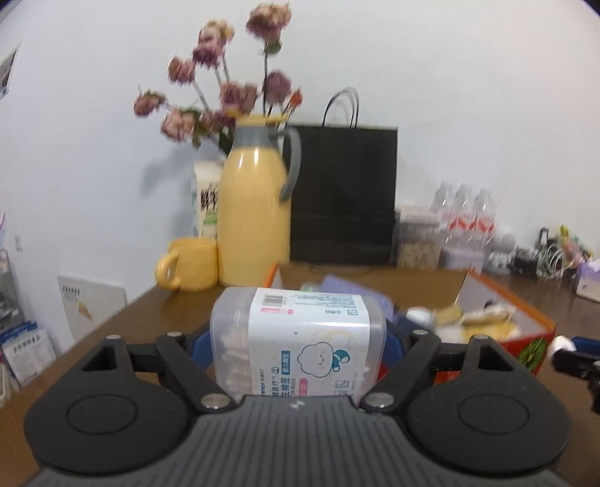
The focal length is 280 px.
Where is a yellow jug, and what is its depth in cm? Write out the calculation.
Position in the image: (255, 185)
Edge pixels: (219, 197), (290, 205)
Apparent span = sqrt((290 - 219)**2 + (205 - 197)**2) = 71 px
True span ~ 12.7 cm
Depth = focal length * true span / apparent span = 280 * 12.7 / 71 = 50.1 cm
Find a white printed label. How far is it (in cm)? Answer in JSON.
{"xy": [309, 340], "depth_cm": 10.2}
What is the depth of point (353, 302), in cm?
11.5
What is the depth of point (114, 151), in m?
0.722
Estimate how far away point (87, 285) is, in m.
0.839
